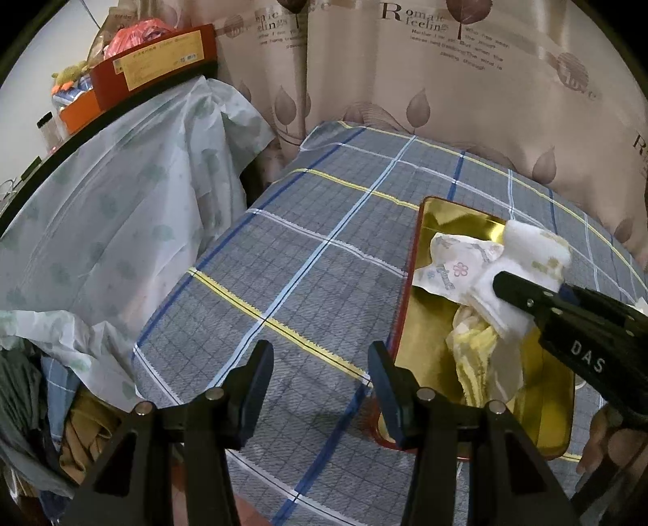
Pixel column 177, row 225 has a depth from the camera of 55.7 centimetres.
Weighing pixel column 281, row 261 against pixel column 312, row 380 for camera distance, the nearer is pixel column 312, row 380.
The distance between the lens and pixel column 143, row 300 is 55.6 centimetres.
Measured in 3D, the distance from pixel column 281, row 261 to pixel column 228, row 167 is 55.1 centimetres.
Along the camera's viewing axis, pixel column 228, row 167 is 64.5 centimetres out.
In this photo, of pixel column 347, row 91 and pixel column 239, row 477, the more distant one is pixel column 347, row 91.
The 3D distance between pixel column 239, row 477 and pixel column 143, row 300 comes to 60.8 centimetres.
